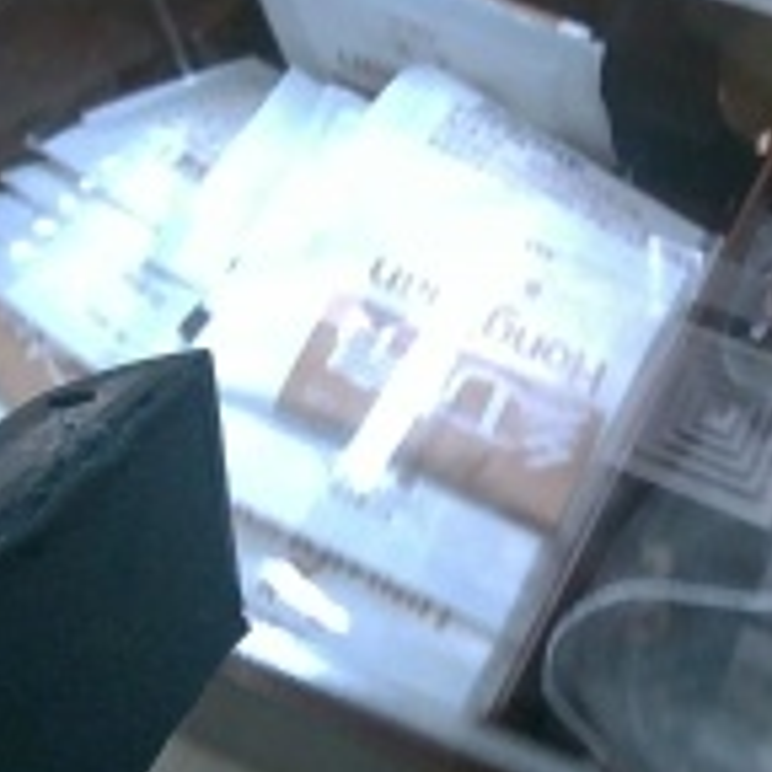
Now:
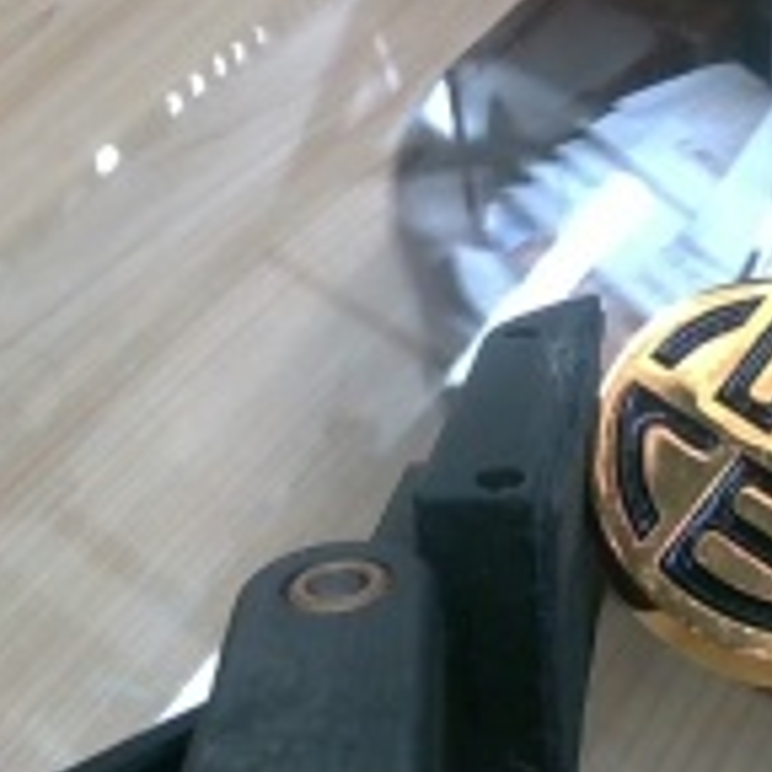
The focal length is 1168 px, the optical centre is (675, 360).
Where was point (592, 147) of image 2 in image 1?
[47, 169]
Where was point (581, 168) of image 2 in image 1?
[29, 195]
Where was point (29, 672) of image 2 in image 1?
out of view
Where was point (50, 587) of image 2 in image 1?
out of view
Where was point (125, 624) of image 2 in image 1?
out of view
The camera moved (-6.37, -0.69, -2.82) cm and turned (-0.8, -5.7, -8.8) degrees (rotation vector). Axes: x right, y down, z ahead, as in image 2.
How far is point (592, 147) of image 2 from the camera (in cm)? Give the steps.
Same point in image 1: (47, 169)
Lens distortion: small
With the camera's turn undone = (47, 169) rotated by (0.8, 5.7, 8.8) degrees = (223, 80)
Disparity in x = 223 - 592 = -369 px
Pixels from centre = 223 - 675 = -452 px
Depth = (focal length × move right - pixels from centre × move ahead) / disparity = (1168 × (-6.37) - (-452) × (-2.82)) / (-369) = (-7440.16 - 1274.64) / (-369) = -8714.8 / (-369) = 23.6 cm
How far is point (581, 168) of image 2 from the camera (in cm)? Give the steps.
Same point in image 1: (29, 195)
Lens distortion: small
With the camera's turn undone = (29, 195) rotated by (0.8, 5.7, 8.8) degrees = (203, 102)
Disparity in x = 203 - 581 = -378 px
Pixels from centre = 203 - 675 = -472 px
Depth = (focal length × move right - pixels from centre × move ahead) / disparity = (1168 × (-6.37) - (-472) × (-2.82)) / (-378) = (-7440.16 - 1331.04) / (-378) = -8771.2 / (-378) = 23.2 cm
